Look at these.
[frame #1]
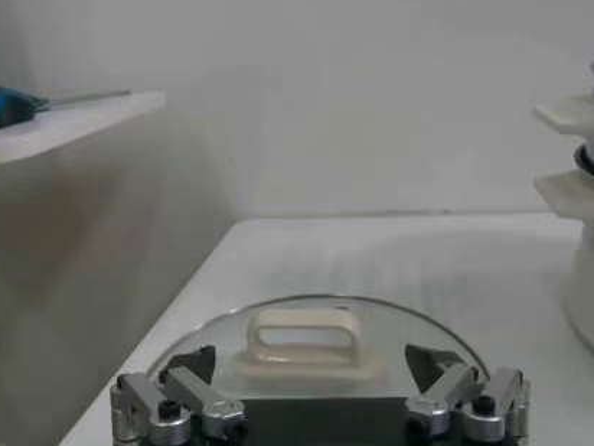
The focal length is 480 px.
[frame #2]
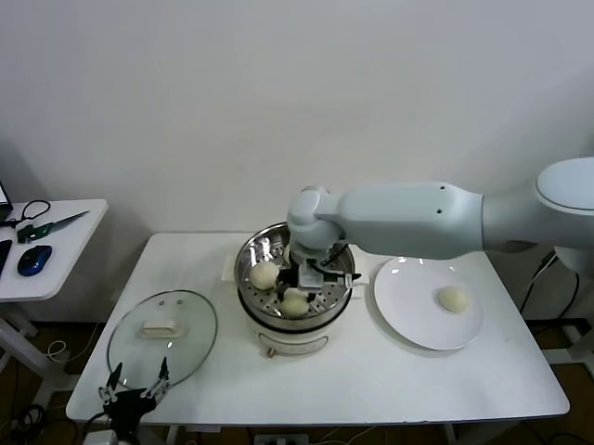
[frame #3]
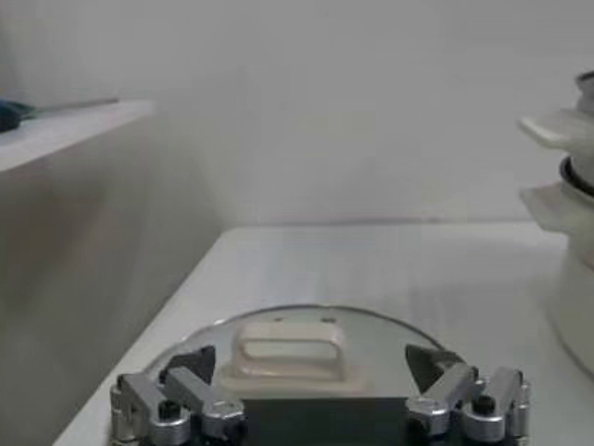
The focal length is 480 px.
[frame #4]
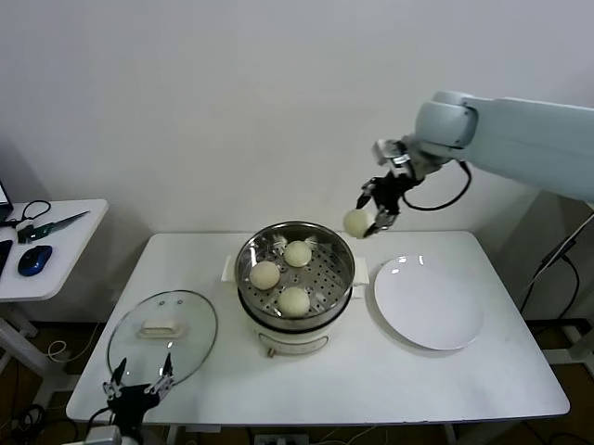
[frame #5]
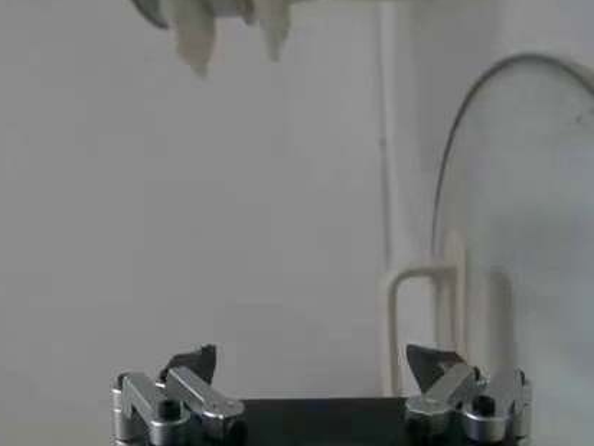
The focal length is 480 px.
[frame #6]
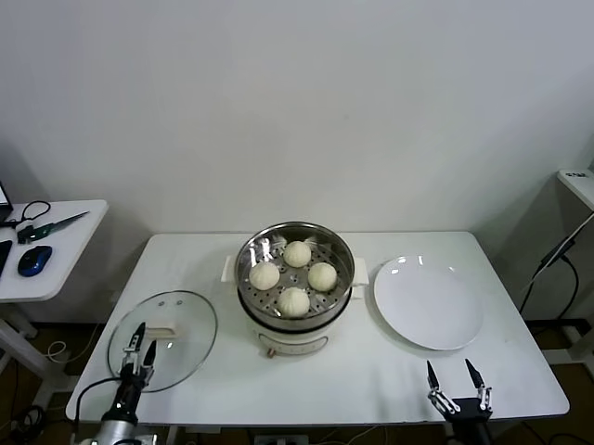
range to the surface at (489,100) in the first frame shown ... 641 millimetres.
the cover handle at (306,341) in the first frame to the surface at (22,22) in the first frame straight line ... 656 millimetres.
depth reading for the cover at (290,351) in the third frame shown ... 367 millimetres.
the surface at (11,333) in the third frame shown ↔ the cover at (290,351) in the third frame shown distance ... 774 millimetres.
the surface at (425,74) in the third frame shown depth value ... 638 millimetres.
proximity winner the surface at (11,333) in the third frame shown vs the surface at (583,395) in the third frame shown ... The surface at (583,395) in the third frame shown.
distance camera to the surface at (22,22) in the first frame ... 698 millimetres.
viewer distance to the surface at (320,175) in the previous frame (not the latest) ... 648 millimetres.
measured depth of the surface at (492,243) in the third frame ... 618 millimetres.
